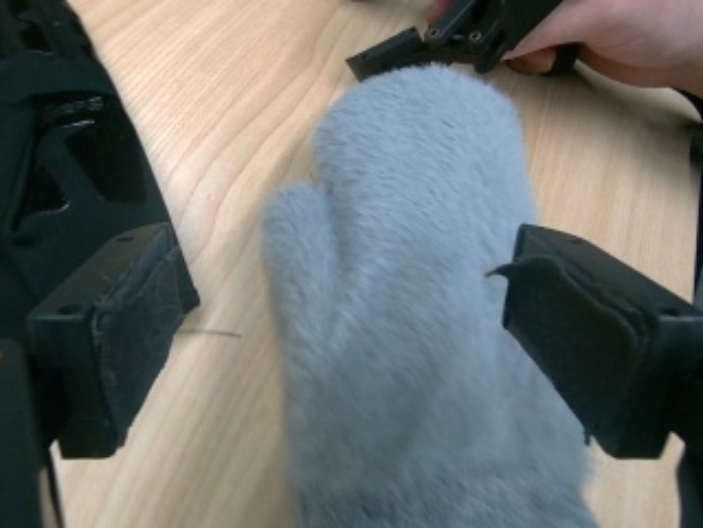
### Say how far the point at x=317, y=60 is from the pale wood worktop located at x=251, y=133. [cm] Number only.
7.0

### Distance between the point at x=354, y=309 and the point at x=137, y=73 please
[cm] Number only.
16.9

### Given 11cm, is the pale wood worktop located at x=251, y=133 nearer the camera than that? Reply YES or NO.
NO

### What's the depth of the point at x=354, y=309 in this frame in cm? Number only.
17.4

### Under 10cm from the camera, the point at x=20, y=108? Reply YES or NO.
NO

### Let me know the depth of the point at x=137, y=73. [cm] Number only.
23.4

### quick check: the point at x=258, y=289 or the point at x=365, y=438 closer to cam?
point at x=365, y=438

